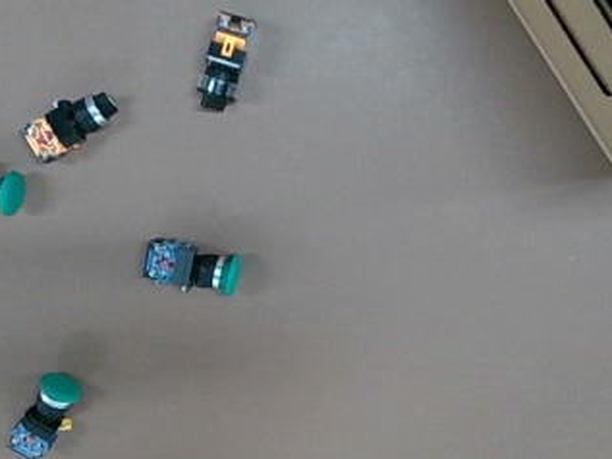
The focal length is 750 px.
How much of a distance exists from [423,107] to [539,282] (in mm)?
185

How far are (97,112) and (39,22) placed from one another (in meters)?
0.095

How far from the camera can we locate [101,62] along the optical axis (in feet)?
2.066

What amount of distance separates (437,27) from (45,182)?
14.08 inches

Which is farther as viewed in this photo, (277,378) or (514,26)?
(277,378)

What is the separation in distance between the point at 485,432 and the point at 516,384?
53mm

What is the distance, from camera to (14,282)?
0.659 meters

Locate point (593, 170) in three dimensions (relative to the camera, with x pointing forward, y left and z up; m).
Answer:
(0.647, -0.244, 0.050)

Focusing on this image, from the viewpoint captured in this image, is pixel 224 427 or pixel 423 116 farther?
pixel 224 427

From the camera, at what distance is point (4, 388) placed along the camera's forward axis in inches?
26.57

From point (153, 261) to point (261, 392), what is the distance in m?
0.158

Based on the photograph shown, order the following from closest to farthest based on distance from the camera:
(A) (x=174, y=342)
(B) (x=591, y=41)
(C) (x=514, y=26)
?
(B) (x=591, y=41) < (C) (x=514, y=26) < (A) (x=174, y=342)

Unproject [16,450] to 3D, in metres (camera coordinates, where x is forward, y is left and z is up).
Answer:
(0.656, 0.262, -0.200)

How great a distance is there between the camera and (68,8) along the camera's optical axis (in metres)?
0.622

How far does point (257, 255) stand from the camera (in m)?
0.657

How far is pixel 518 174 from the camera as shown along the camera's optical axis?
2.123 feet

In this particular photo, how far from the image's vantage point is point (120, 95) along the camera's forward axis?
0.634 m

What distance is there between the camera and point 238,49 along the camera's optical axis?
23.47 inches

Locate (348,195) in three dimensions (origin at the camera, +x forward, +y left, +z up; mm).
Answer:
(649, -36, 28)

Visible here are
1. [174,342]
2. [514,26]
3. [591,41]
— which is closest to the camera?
[591,41]

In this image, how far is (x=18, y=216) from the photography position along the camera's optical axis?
2.132 ft

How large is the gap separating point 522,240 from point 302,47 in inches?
9.88

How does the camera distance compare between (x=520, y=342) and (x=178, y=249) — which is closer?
(x=178, y=249)
